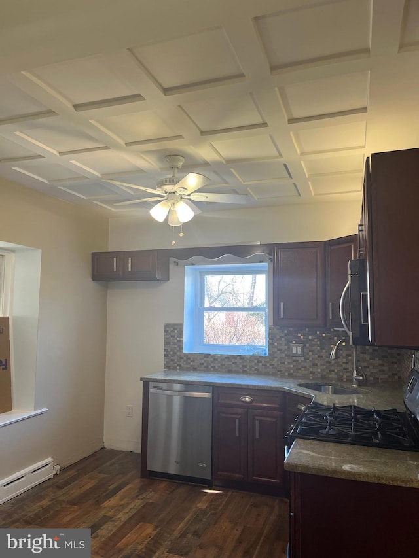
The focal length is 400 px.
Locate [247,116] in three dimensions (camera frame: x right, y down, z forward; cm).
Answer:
(22, -93, 229)

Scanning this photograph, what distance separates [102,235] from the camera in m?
4.62

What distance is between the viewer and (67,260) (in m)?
4.06

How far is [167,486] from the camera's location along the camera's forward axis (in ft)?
11.6

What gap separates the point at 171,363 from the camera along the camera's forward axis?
14.2 feet

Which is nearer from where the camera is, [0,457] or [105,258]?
[0,457]

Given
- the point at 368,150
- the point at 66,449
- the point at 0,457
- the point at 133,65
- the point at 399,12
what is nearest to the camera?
the point at 399,12

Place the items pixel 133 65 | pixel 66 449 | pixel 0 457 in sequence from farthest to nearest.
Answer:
pixel 66 449, pixel 0 457, pixel 133 65

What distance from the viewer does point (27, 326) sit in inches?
145

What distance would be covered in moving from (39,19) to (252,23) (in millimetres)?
814

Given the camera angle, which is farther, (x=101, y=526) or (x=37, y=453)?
(x=37, y=453)

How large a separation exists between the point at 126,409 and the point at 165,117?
10.9ft

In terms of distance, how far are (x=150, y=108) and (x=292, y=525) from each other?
212 centimetres

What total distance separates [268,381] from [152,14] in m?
2.97

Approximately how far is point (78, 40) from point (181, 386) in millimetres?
2816

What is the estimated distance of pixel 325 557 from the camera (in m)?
1.57

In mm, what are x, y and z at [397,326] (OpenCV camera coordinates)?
(744, 189, 1586)

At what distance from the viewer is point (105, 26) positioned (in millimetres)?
1555

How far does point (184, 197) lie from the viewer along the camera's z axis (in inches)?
114

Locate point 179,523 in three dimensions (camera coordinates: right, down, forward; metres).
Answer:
(-0.22, 1.76, 2.89)

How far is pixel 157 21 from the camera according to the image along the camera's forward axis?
1535 mm

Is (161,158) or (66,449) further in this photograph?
(66,449)

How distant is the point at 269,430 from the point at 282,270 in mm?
1424
